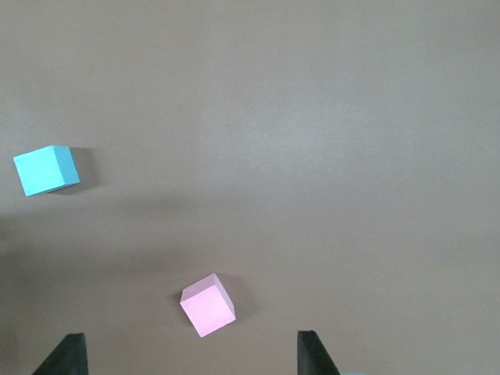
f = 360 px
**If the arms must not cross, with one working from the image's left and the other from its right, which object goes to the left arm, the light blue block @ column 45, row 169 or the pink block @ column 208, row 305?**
the light blue block

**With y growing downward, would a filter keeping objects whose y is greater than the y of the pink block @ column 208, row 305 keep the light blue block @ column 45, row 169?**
no

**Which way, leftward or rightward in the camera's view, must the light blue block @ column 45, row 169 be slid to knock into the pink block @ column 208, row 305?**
rightward

